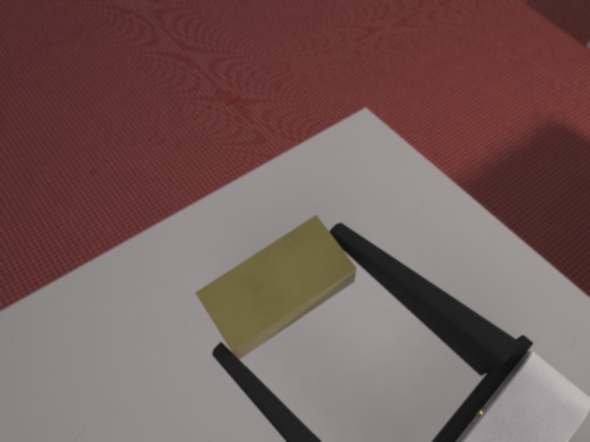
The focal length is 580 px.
Query: If you stretched a string from the block @ column 276, row 286 straight to point column 497, row 387, how long would it be?
Result: approx 4 inches
Query: Find the real distance, not the image one, between point column 264, row 399 and point column 569, row 406.
Result: They're about 5 inches apart.
Query: what depth is the block @ column 276, row 286 at
Result: Estimated at 11 inches.
Query: Estimate the distance between the camera and point column 289, row 441.
Result: Its depth is about 10 inches.
